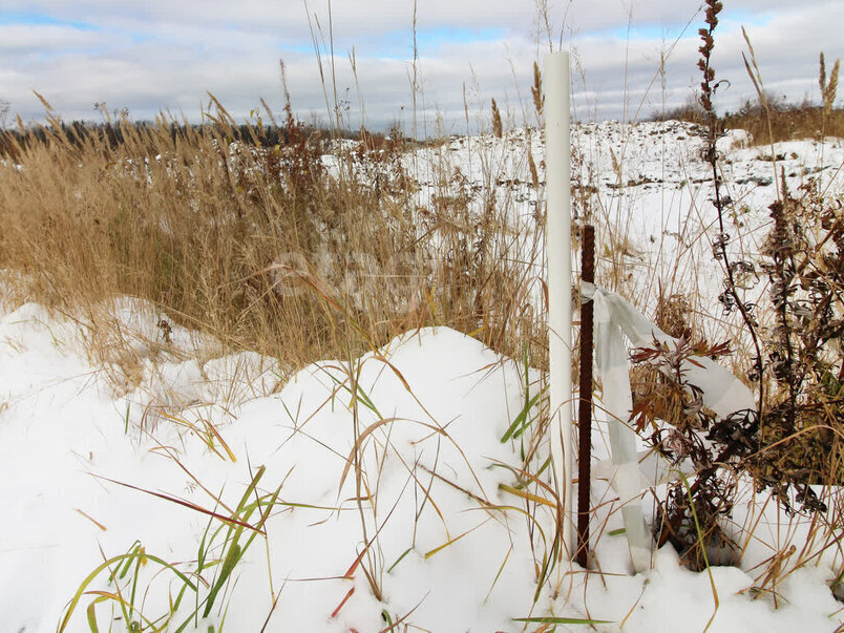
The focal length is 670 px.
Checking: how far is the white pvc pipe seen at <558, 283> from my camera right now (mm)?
1156
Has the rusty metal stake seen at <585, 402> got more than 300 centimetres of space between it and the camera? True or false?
False.
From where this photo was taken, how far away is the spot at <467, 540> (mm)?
1384
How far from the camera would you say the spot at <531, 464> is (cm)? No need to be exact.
152
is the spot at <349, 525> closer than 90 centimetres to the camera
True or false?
False.
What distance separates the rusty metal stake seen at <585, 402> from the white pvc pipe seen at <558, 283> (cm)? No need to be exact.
22
